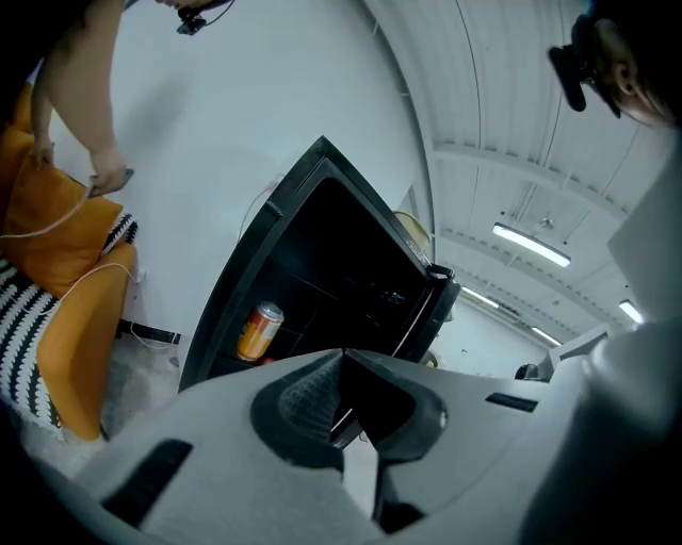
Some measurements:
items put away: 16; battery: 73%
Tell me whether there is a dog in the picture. No, there is no dog in the picture.
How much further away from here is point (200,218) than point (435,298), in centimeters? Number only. 25.0
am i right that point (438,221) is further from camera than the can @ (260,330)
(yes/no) Yes.
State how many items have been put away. 16 items
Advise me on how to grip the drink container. Gently around its sides, without crushing it.
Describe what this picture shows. A gripper is in front of an open black cabinet-like container with a drink inside, with an orange seat and cushions on the left, people at the edges, and a white ceiling with bright lights.
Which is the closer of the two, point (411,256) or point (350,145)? point (411,256)
